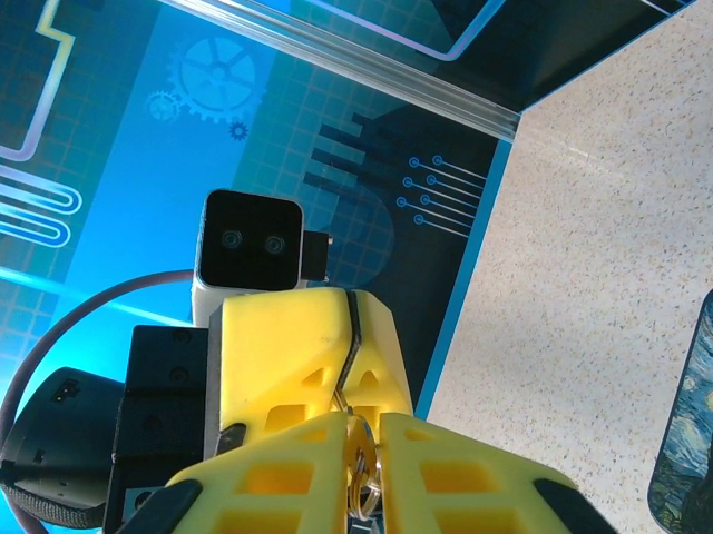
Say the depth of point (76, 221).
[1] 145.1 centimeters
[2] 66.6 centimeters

[2]

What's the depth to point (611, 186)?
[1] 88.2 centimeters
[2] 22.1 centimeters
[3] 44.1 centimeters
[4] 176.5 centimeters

[3]

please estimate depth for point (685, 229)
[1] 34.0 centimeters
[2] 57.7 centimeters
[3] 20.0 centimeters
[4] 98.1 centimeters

[1]

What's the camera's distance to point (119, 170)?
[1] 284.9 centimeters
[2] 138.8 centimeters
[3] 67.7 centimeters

[3]

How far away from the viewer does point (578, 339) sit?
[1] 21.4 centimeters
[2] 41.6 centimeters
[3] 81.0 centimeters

[2]

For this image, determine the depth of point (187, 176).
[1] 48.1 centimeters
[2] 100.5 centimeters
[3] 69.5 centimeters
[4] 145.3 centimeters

[3]

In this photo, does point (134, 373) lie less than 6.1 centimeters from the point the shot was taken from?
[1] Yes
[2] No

[2]

